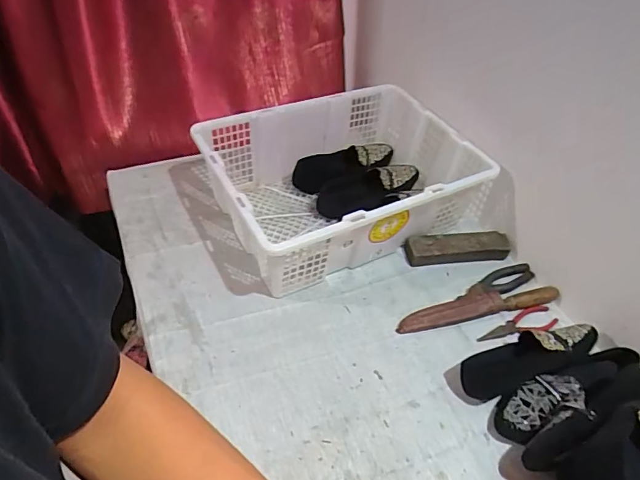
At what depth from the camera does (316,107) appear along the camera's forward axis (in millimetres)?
943

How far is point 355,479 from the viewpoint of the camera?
0.60m

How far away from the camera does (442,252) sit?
844 millimetres

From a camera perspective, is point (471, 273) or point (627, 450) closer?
point (627, 450)

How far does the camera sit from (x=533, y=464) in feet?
1.88

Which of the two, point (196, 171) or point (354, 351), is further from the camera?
point (196, 171)

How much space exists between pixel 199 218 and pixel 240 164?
0.462 ft

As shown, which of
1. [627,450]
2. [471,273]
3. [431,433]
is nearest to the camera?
[627,450]

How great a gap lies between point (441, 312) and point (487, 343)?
0.287 ft

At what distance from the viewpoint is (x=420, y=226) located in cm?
84.5

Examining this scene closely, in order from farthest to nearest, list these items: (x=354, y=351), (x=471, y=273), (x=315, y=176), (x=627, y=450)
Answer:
(x=315, y=176)
(x=471, y=273)
(x=354, y=351)
(x=627, y=450)

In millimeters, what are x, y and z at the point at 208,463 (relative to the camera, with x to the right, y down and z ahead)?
(-81, 164, 335)

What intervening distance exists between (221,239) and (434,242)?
403 mm

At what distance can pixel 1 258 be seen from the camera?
0.23 metres

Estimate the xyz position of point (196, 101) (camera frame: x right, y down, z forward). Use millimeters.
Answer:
(-294, -327, 1082)

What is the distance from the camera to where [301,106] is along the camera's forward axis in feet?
3.04

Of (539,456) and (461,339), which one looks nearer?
(539,456)

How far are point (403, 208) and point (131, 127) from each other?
734 millimetres

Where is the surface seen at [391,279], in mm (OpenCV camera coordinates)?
(132, 72, 838)

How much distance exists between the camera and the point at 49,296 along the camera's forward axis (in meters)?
0.26

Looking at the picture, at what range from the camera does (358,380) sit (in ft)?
2.27

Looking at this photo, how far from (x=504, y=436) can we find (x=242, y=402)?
0.37m

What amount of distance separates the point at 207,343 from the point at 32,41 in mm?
744
